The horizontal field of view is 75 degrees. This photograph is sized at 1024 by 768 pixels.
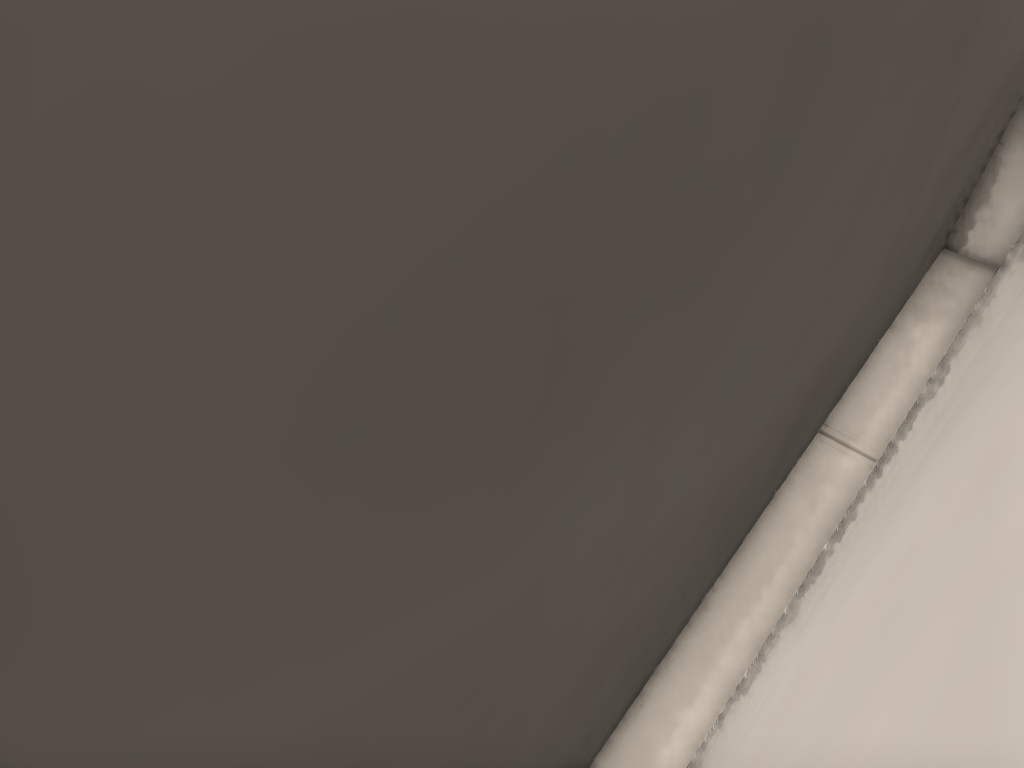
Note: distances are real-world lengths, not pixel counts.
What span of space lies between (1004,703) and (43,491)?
0.133m

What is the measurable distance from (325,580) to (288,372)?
0.080 meters

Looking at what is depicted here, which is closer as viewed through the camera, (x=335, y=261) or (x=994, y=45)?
(x=335, y=261)

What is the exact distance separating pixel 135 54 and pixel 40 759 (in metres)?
0.145

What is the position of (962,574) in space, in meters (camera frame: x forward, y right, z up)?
(0.091, 0.061, -0.026)

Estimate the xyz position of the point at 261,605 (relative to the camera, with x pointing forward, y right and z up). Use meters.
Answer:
(0.177, -0.067, -0.059)

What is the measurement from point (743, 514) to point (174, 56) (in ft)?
3.402

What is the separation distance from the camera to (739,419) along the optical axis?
1.947 ft

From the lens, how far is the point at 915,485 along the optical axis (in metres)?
0.237

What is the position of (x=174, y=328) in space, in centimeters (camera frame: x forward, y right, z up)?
(11.7, -5.9, 1.0)

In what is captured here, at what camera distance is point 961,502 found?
126mm

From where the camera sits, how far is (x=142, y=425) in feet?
0.400

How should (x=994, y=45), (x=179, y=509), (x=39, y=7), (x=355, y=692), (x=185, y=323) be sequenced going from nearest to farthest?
(x=39, y=7), (x=185, y=323), (x=179, y=509), (x=355, y=692), (x=994, y=45)

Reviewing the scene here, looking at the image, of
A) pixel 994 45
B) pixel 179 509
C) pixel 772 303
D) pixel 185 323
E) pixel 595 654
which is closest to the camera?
pixel 185 323

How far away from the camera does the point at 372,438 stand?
17.9 centimetres

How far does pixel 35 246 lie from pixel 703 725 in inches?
47.53

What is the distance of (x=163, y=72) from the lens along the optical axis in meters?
0.096

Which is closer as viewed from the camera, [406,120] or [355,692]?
[406,120]

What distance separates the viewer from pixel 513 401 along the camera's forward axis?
233mm

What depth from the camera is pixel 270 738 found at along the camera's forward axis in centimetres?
21.7

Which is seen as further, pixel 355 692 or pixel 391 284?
pixel 355 692

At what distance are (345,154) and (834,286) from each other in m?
0.616

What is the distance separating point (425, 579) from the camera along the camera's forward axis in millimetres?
249
